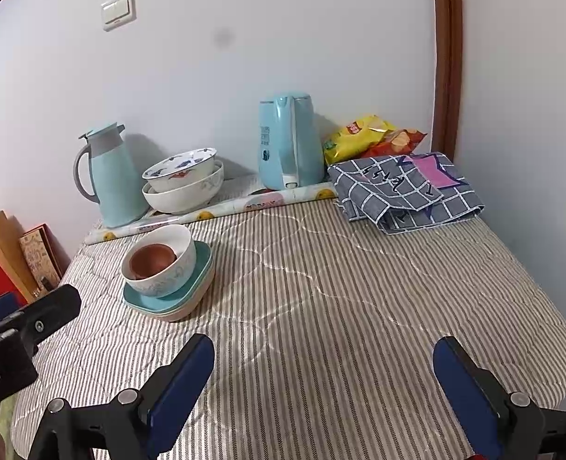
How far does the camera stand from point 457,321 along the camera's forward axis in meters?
0.30

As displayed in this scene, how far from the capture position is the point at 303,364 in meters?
0.29

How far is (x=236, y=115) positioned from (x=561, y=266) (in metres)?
0.79

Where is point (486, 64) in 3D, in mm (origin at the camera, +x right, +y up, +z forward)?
(442, 403, 455)

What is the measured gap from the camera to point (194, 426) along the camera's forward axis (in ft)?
0.81

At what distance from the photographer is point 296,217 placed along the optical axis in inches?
21.33

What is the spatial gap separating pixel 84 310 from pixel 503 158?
90.6 centimetres

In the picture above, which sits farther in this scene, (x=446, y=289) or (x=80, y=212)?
(x=80, y=212)

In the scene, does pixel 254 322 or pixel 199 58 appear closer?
pixel 254 322

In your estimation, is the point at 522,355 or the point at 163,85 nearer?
the point at 522,355

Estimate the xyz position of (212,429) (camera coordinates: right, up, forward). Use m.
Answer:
(-0.082, -0.204, 0.241)

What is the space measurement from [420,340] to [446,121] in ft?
2.09

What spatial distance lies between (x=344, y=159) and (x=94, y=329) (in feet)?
2.00

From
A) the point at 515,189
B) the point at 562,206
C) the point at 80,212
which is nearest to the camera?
the point at 562,206

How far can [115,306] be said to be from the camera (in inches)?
16.32

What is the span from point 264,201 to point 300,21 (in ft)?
1.45

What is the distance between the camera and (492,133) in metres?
0.51

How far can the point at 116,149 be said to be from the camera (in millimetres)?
563

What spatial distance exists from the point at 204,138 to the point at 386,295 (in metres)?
0.57

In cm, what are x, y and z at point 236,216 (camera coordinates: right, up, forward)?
(-9.5, 2.8, 57.5)

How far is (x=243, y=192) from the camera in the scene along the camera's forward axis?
0.66 m

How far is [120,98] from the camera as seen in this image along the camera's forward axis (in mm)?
595

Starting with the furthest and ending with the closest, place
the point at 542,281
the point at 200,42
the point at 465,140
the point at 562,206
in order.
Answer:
1. the point at 465,140
2. the point at 200,42
3. the point at 542,281
4. the point at 562,206
